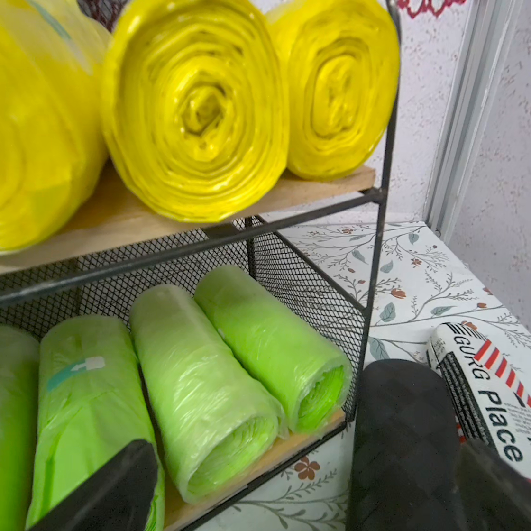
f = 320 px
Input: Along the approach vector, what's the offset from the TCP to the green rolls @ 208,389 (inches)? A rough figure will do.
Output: 3 inches
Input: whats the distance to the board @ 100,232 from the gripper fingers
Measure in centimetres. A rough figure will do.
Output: 8 centimetres
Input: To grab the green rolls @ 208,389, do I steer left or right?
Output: left
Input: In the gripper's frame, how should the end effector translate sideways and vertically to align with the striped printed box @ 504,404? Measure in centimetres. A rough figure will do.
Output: 12 centimetres right; 7 centimetres down
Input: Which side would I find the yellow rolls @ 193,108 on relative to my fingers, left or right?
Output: left
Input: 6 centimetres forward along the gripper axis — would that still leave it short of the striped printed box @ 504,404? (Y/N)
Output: Y
